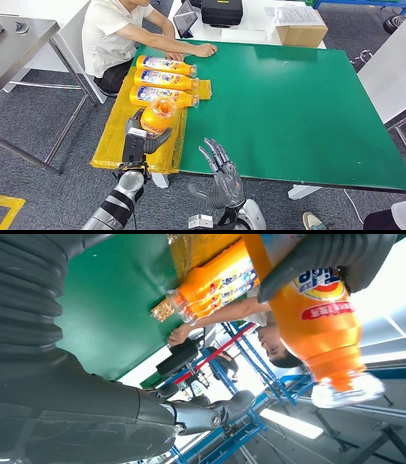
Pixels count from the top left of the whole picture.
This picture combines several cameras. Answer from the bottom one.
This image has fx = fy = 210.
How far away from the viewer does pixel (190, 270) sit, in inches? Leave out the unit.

18.9

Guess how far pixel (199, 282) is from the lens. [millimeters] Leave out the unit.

472

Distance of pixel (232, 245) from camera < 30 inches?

Yes.

